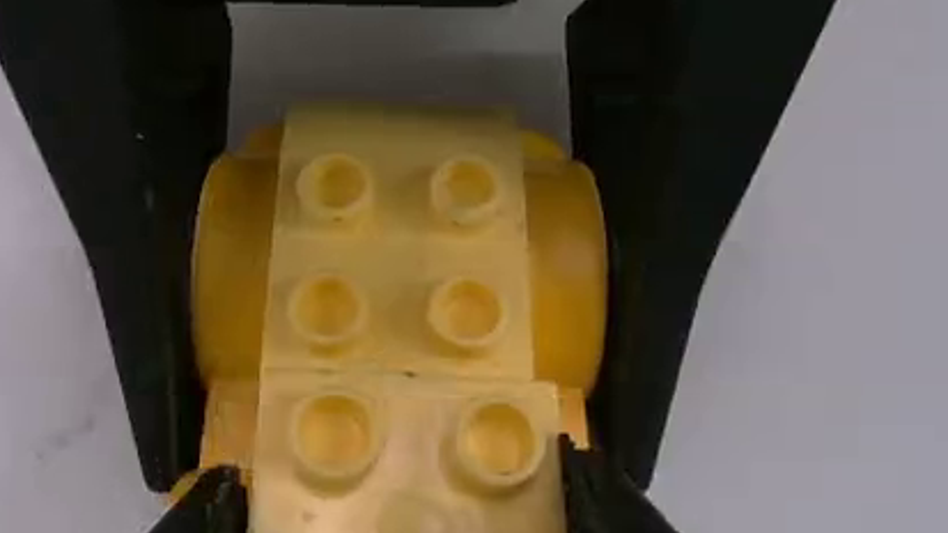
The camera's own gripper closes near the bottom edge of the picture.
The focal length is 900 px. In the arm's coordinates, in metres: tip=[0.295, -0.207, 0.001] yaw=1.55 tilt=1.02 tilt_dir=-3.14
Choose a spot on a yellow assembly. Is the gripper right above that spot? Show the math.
Yellow assembly: at (407, 384)
Going straight down, the gripper lands at: (407, 508)
Error right in the image ≈ 0.001 m
Error up in the image ≈ 0.010 m
Image right, in the arm's axes = (cos(yaw), sin(yaw)) = (cos(1.55), sin(1.55)) = (0.021, 1.000)
Image up, in the arm's axes = (-sin(yaw), cos(yaw)) = (-1.000, 0.021)
Move = error right × image right + error up × image up = 0.001 × (0.021, 1.000) + 0.010 × (-1.000, 0.021) = (-0.010, 0.001) m
Goal = tip + move = (0.295, -0.207) + (-0.010, 0.001) = (0.285, -0.206) m
Length of the move = √((-0.010)² + 0.001²) = 0.010 m
Lined up (within 0.02 m)? 0.010 < 0.02, so yes
